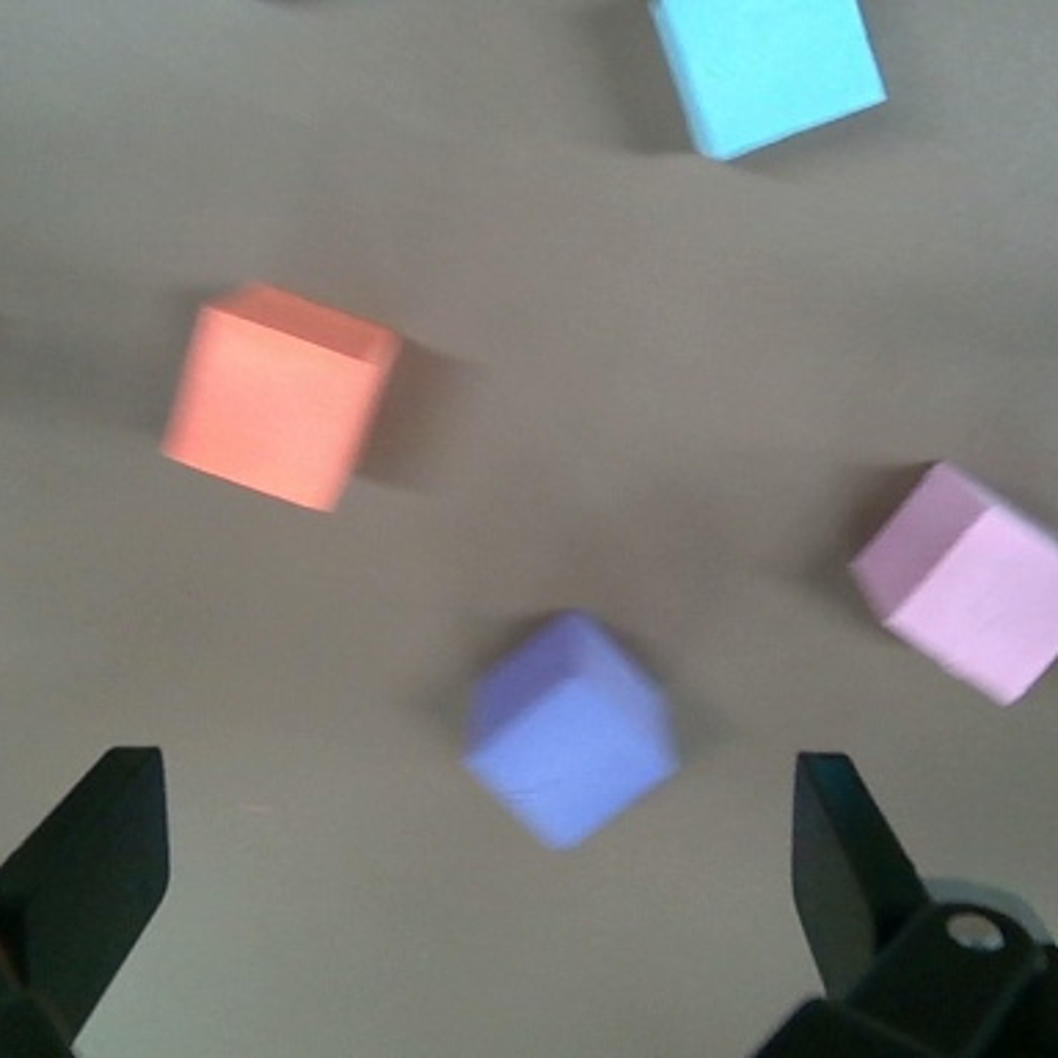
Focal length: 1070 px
Compared with 0.2 meters, is the purple cube seen at (571, 728) narrower? Return JSON. -> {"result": true}
Horizontally in the image, is the light blue block seen at (761, 31) on the left or the right of the orange block seen at (282, 376)? Return JSON. -> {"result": "right"}
The orange block seen at (282, 376) is where the purple cube seen at (571, 728) has to end up. Which way does it move, left or right? Return JSON. -> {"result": "left"}
To head to the orange block seen at (282, 376), should the purple cube seen at (571, 728) move down or up in the image? Return JSON. -> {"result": "up"}
